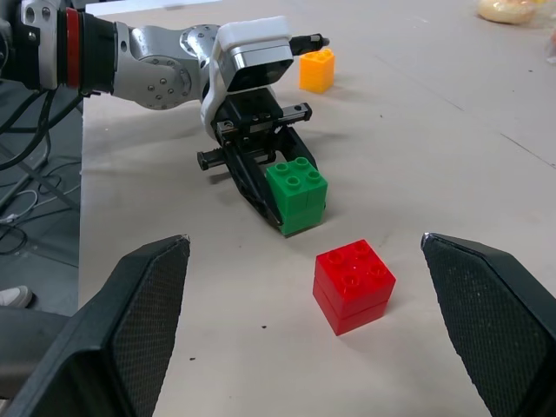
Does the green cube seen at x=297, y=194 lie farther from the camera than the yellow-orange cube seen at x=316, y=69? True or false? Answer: False.
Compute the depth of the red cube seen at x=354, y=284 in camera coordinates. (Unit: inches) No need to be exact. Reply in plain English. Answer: From the viewpoint of this photo, the red cube seen at x=354, y=284 is 7 in away.
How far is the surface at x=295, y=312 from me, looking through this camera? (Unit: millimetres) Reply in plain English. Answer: From the lens, the surface at x=295, y=312 is about 194 mm away.
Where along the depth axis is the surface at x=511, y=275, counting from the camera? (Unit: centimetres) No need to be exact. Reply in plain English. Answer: The z-distance from the camera to the surface at x=511, y=275 is 7 cm.
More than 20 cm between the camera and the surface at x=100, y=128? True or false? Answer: True.
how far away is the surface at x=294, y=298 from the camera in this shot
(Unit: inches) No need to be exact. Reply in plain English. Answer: The surface at x=294, y=298 appears at a camera distance of 8 in.
